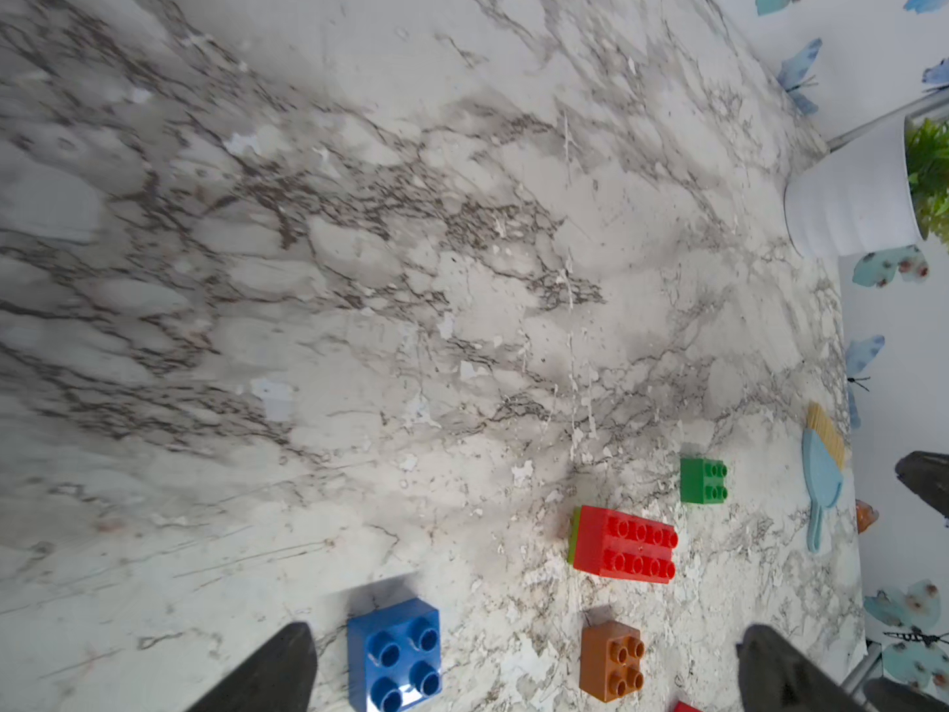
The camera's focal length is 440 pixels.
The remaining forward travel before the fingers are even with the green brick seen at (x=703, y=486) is 20 cm.
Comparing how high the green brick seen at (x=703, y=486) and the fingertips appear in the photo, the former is higher.
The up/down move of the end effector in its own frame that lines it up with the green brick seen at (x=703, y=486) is 12 cm down.
